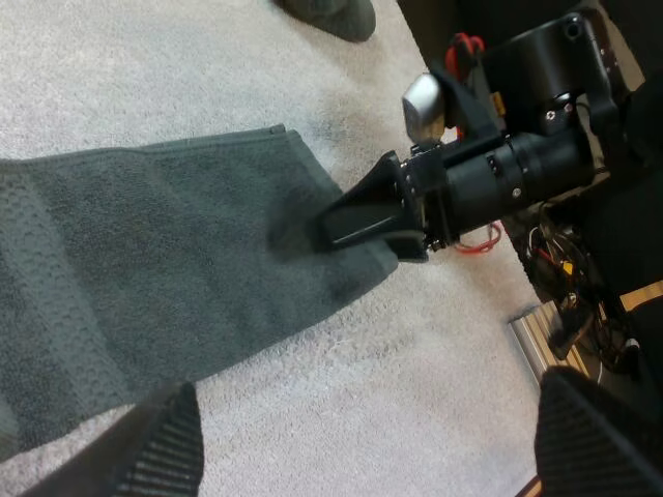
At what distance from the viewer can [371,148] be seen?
55.3 centimetres

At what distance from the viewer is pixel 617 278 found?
133.8 centimetres

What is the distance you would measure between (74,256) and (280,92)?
23.1 centimetres

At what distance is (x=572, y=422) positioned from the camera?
0.298 ft

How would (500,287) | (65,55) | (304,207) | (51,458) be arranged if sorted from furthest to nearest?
(500,287)
(304,207)
(65,55)
(51,458)

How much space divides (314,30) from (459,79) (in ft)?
0.664

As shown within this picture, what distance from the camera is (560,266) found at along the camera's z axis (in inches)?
49.19

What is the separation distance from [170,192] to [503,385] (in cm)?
32.6

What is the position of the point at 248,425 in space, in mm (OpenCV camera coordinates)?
(-55, 93, 356)

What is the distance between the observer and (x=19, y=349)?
291 millimetres

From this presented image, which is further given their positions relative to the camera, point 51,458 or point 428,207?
point 428,207

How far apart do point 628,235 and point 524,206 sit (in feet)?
3.352

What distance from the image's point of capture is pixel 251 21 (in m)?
0.509

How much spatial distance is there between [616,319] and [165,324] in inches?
47.05

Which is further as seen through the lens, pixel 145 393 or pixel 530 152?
pixel 530 152

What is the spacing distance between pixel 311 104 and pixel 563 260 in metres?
0.888

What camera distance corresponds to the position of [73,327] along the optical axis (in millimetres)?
312

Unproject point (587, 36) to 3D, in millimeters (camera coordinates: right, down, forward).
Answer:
(140, -129, 366)

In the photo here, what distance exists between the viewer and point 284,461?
0.364 m

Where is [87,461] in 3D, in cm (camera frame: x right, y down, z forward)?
(-3.0, 2.3, 7.4)

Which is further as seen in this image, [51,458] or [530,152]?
[530,152]

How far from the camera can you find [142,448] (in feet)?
0.255

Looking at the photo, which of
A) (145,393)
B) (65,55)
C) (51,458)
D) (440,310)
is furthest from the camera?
(440,310)
